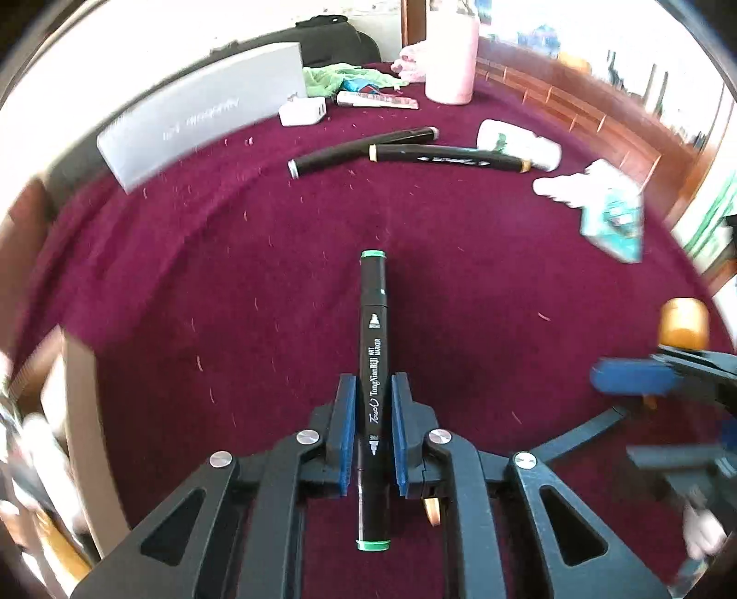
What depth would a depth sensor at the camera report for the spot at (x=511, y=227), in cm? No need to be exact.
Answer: about 18 cm
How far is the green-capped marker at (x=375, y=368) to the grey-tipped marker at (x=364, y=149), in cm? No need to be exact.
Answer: about 19 cm
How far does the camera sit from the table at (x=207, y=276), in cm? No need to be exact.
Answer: about 17 cm
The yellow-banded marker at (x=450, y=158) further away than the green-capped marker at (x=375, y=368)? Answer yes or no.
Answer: yes
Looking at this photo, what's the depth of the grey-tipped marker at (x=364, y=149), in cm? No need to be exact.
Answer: about 22 cm
